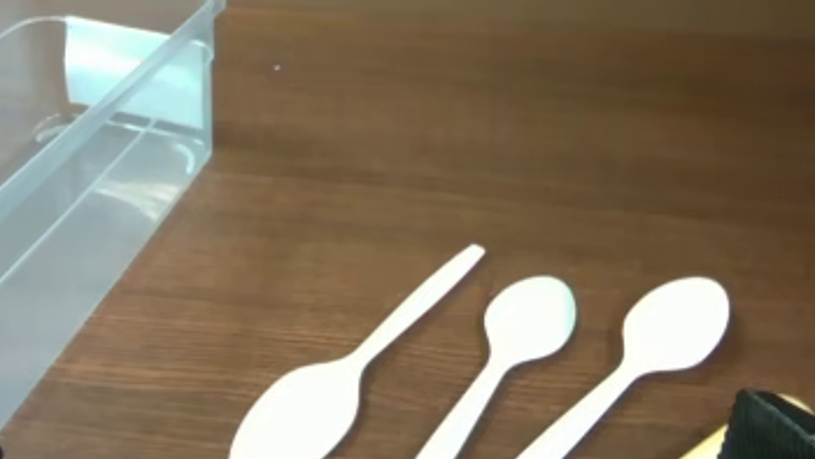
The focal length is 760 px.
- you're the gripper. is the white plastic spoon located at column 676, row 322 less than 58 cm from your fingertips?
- Yep.
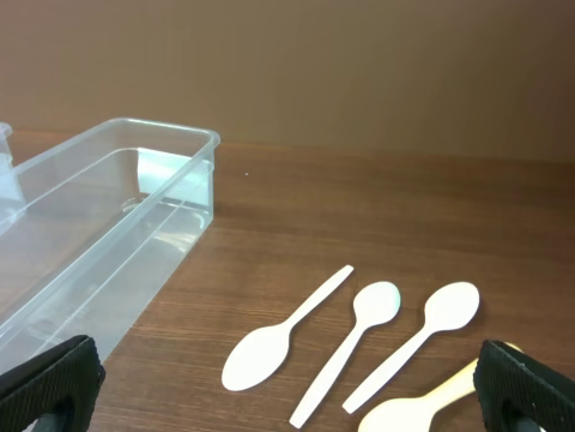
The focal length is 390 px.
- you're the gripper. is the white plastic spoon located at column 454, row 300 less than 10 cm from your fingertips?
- Nope.
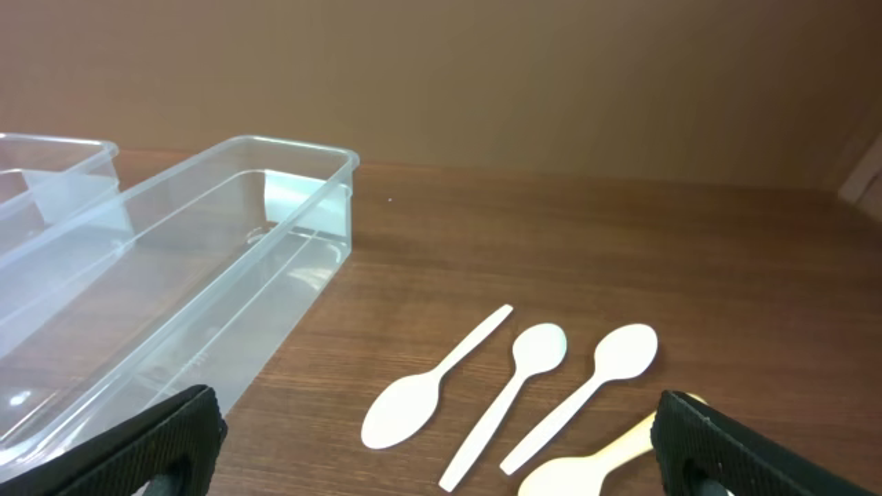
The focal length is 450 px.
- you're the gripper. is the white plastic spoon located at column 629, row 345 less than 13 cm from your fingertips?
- Nope.
